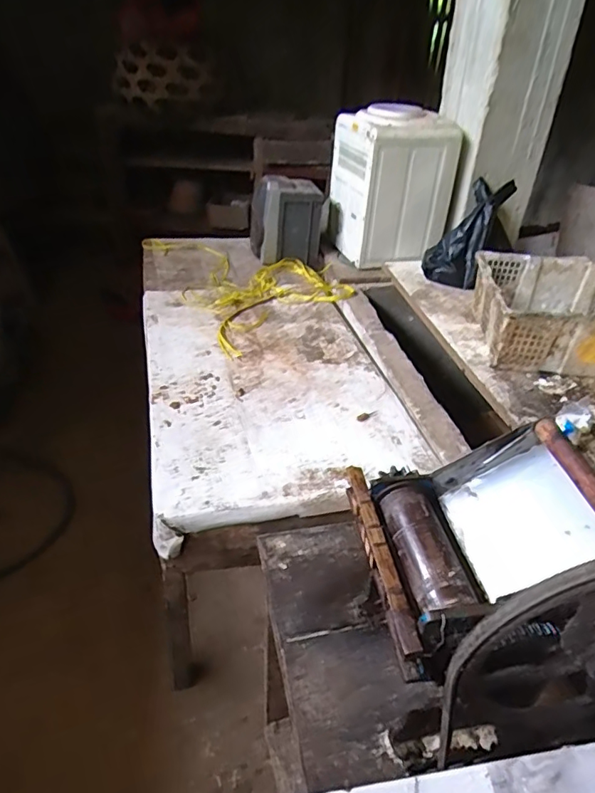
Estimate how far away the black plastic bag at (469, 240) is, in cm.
152.7
